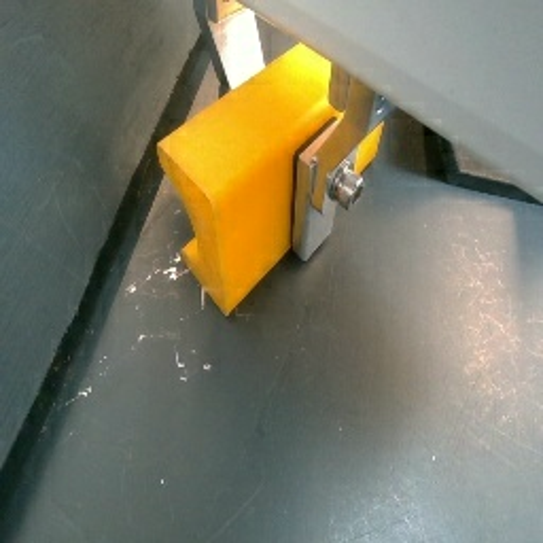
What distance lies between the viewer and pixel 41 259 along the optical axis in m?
0.113

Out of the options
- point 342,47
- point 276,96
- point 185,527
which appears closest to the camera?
point 342,47

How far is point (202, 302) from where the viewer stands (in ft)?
0.438

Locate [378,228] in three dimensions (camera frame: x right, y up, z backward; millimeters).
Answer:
(53, 15, -153)

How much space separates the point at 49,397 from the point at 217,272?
66mm

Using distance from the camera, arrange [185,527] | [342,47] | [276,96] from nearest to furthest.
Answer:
1. [342,47]
2. [185,527]
3. [276,96]

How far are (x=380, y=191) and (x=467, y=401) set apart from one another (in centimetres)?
8.0

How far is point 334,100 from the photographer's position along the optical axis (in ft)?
0.383

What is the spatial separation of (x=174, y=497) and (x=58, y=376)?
0.053 metres

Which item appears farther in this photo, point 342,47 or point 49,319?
point 49,319

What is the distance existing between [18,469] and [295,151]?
121 millimetres

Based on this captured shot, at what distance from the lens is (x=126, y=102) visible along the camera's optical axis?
0.150 m

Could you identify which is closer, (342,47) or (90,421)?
(342,47)

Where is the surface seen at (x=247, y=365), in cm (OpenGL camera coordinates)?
(-0.7, -2.6, -12.3)

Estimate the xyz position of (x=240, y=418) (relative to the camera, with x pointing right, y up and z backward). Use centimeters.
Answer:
(-0.9, -3.8, -11.4)

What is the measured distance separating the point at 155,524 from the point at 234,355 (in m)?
0.047

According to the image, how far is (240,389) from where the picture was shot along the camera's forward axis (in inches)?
4.68

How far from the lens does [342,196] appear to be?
11.6 centimetres

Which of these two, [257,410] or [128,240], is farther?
[128,240]

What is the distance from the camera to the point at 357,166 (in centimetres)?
15.7

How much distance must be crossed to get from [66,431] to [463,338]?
5.86 inches

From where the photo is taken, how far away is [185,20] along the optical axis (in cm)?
19.1

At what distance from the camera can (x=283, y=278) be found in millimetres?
140
